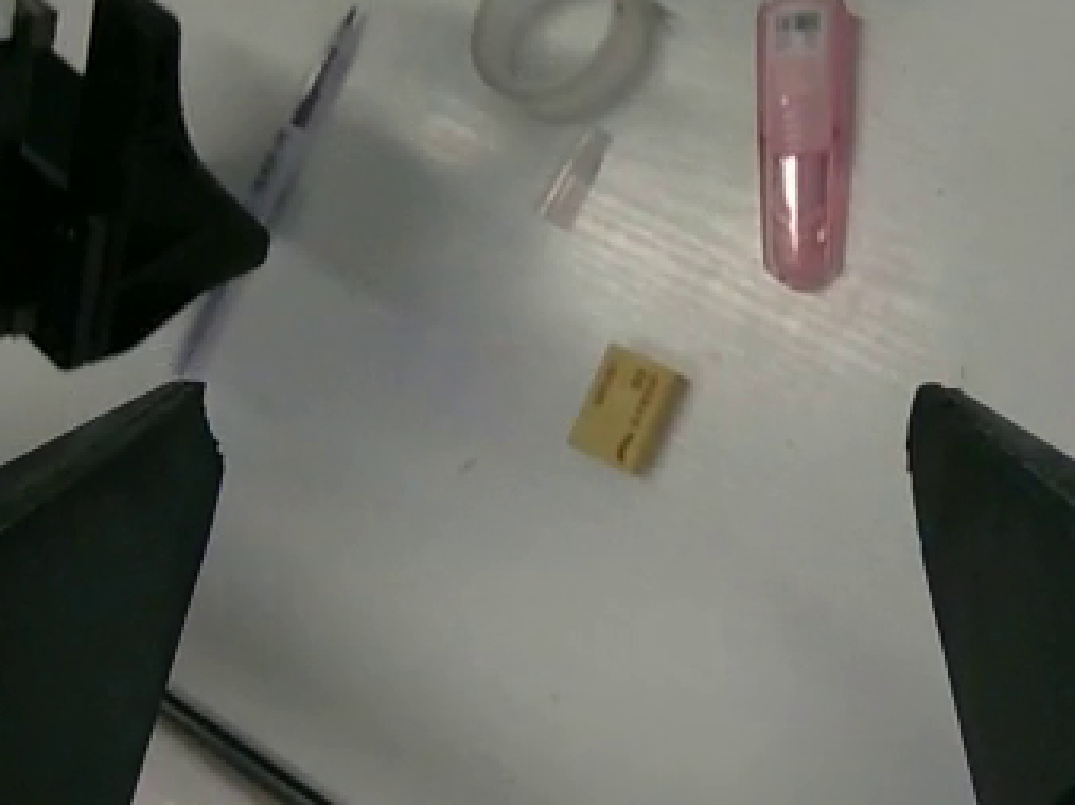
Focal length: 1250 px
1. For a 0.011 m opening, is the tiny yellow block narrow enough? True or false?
false
